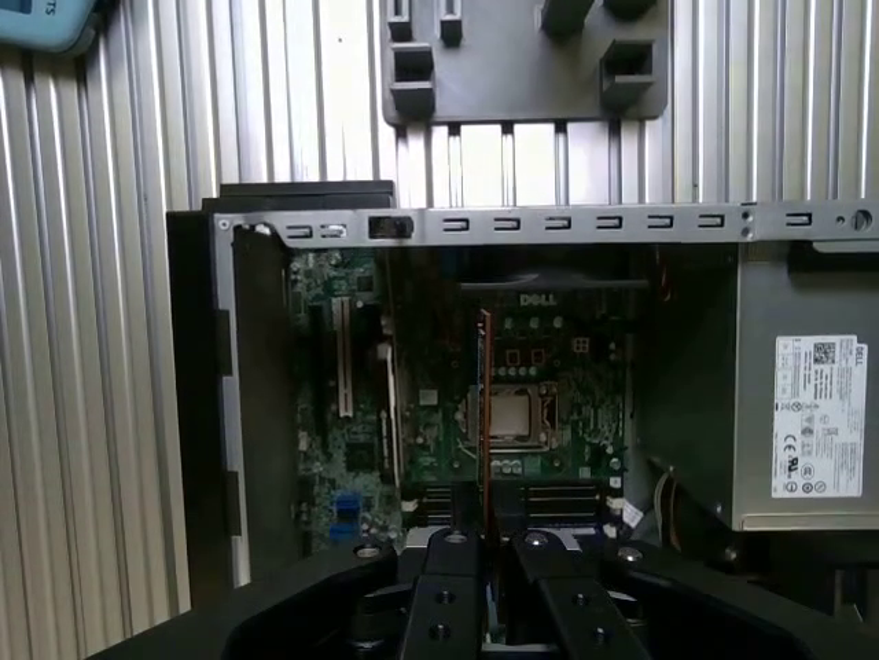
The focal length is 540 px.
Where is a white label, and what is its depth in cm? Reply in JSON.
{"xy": [819, 370], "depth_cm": 25.3}
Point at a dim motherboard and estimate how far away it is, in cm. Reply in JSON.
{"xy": [559, 333], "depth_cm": 39.6}
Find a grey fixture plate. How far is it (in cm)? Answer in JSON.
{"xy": [504, 74], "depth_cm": 39.0}
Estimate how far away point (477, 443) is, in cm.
39.9
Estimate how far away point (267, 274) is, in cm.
33.8
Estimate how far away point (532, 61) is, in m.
0.39
